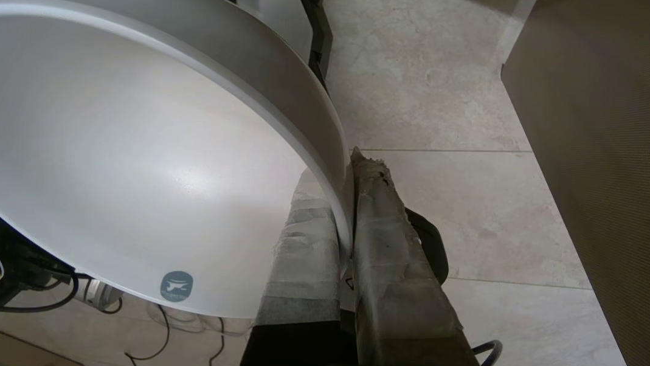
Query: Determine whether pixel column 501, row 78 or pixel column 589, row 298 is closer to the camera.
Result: Pixel column 501, row 78.
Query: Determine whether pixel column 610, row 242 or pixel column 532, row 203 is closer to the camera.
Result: Pixel column 610, row 242.
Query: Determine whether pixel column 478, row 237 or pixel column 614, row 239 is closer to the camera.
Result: Pixel column 614, row 239.
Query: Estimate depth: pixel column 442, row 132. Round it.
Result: Approximately 29 inches.
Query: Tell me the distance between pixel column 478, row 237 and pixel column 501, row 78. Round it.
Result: Approximately 14 inches.
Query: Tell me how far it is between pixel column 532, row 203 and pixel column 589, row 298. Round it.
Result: Approximately 12 inches.
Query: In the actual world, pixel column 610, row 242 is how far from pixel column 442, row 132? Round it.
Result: Approximately 20 inches.
